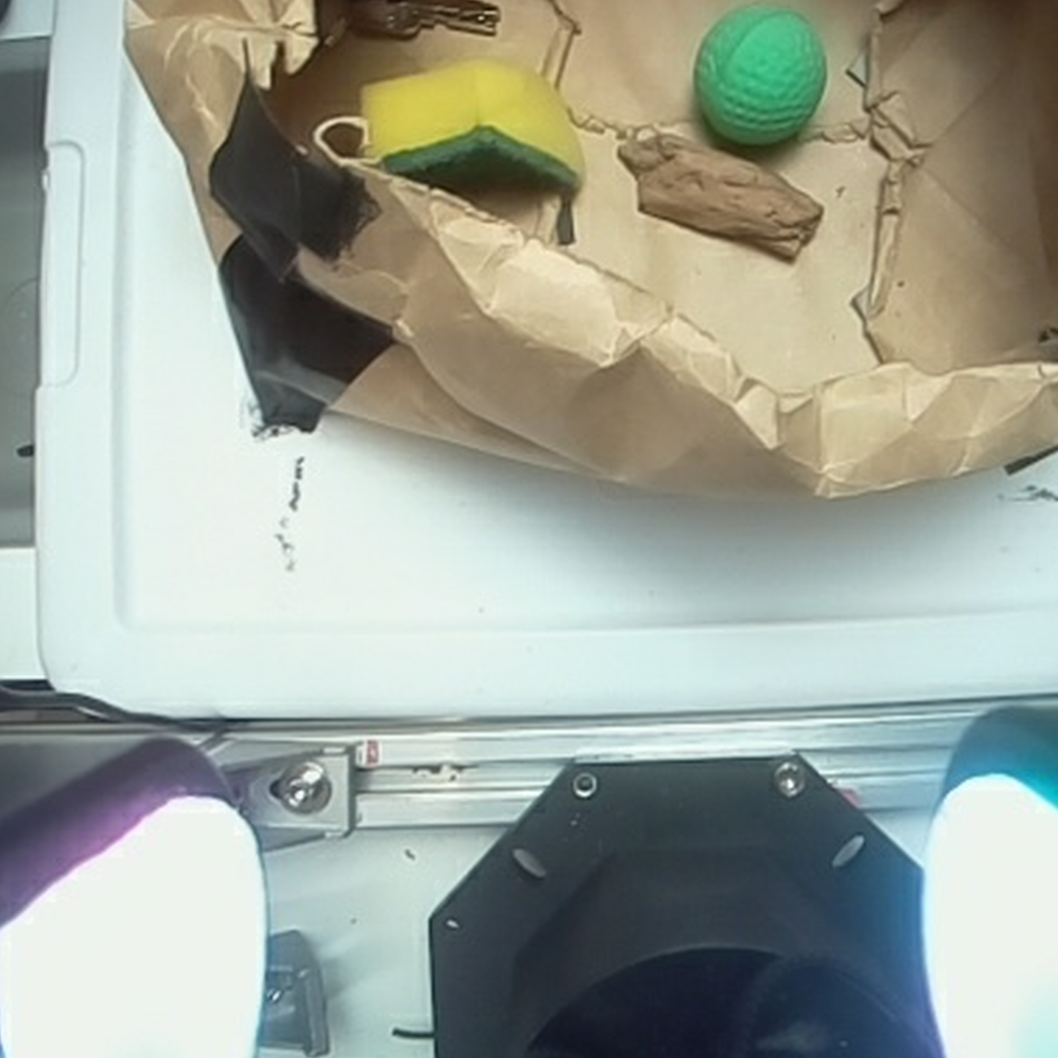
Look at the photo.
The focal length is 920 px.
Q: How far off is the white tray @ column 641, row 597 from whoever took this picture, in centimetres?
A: around 29 centimetres
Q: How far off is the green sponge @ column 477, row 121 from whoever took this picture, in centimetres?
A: around 26 centimetres
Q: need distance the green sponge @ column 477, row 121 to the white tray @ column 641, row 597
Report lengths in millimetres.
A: around 151 millimetres
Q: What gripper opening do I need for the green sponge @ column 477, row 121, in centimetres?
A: around 4 centimetres
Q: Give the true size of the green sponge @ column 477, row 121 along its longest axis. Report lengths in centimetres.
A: around 7 centimetres
